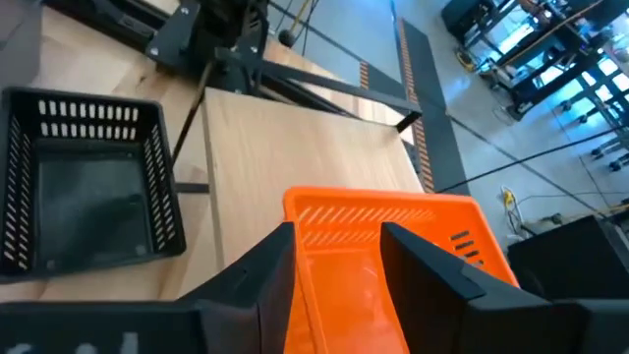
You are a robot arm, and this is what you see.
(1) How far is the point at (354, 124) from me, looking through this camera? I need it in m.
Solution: 0.30 m.
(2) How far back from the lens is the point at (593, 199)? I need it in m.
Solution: 3.55 m.
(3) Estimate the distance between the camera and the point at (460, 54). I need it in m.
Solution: 3.93 m.
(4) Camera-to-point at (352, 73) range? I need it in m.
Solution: 2.37 m.
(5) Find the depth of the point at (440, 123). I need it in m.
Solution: 2.72 m.
